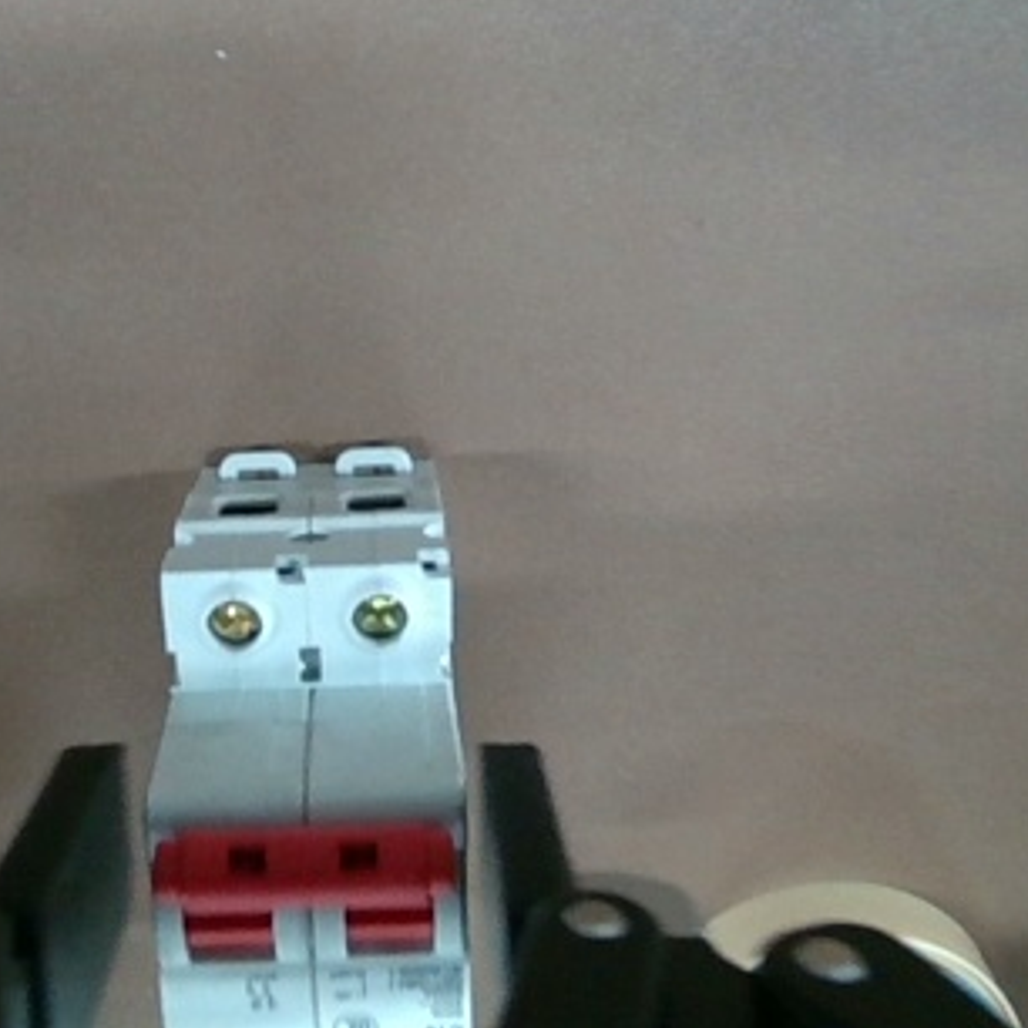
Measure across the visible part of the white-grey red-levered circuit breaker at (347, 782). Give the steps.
Real size ~ 3.4 cm
Opposite edges: (154, 788), (463, 779)
Size in the image = sqrt((463 - 154)**2 + (788 - 779)**2) = 309 px
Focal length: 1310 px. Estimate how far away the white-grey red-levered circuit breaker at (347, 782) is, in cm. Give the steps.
Distance from the camera = focal length * real size / size in the image = 1310 * 3.4 / 309 = 14.4 cm
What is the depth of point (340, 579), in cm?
15.8
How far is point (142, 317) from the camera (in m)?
0.193
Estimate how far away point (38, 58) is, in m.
0.183
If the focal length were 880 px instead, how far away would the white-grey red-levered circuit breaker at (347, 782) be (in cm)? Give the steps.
Distance from the camera = focal length * real size / size in the image = 880 * 3.4 / 309 = 9.7 cm
